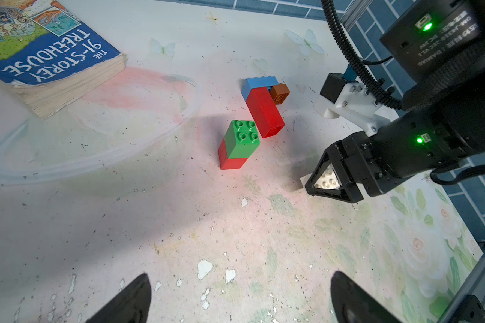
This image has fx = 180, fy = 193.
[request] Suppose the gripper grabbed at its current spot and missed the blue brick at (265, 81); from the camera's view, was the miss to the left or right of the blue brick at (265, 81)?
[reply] left
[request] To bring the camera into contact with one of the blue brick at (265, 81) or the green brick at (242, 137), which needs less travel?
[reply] the green brick
